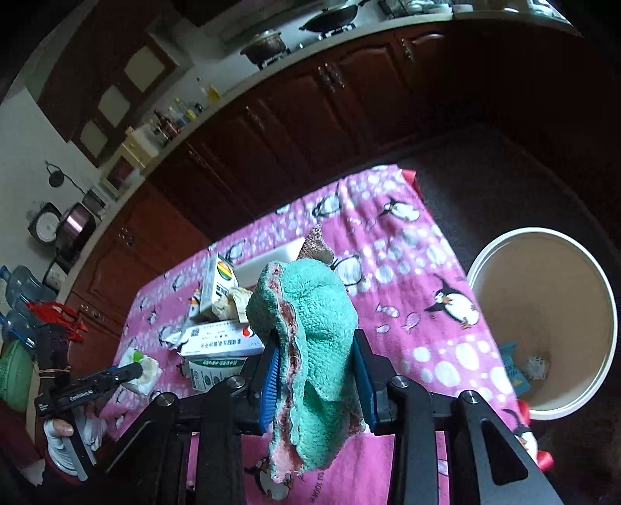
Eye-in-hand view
What is the distance between the camera and the round white bin located at (479, 268)? 27.1 centimeters
When you look at this picture and think about how far things are from the camera, which would you say is nearer, the tissue pack located at (146, 366) or the crumpled green knitted cloth located at (311, 303)? The crumpled green knitted cloth
i need the depth for the point at (509, 341) 35.9 centimeters
Camera-to-point at (179, 97) range? 117.9 centimeters
Identify the one closer to the camera: the point at (340, 259) or the point at (120, 210). The point at (340, 259)
Determine the additional camera distance of the point at (137, 209) over the point at (489, 271). 75.7 centimeters
How far off is the point at (340, 259) from the point at (489, 271)? 23.6 centimeters
How much distance lies between the point at (120, 210) and the tissue pack located at (146, 366), point to point? 118.2 centimeters
